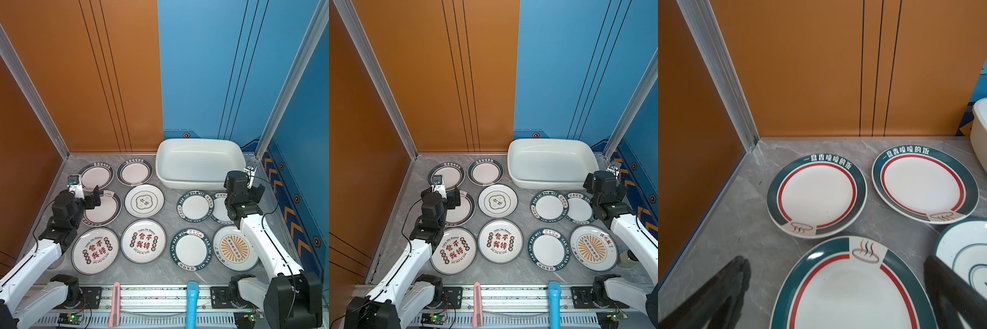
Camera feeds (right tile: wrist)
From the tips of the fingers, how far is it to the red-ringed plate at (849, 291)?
approximately 0.213 meters

